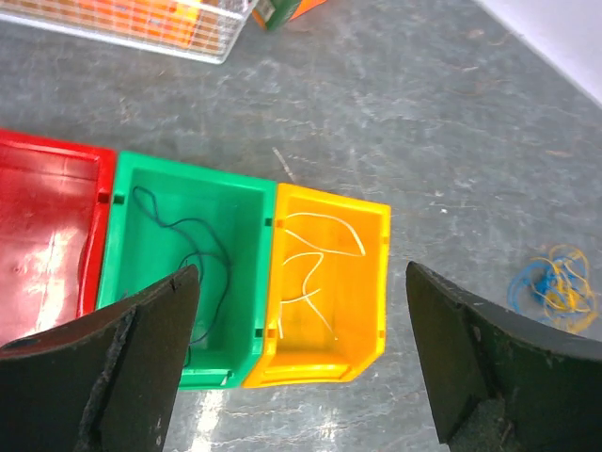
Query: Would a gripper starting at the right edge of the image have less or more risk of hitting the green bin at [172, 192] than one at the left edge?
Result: Less.
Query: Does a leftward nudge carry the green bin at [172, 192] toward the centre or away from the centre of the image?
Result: Away from the centre.
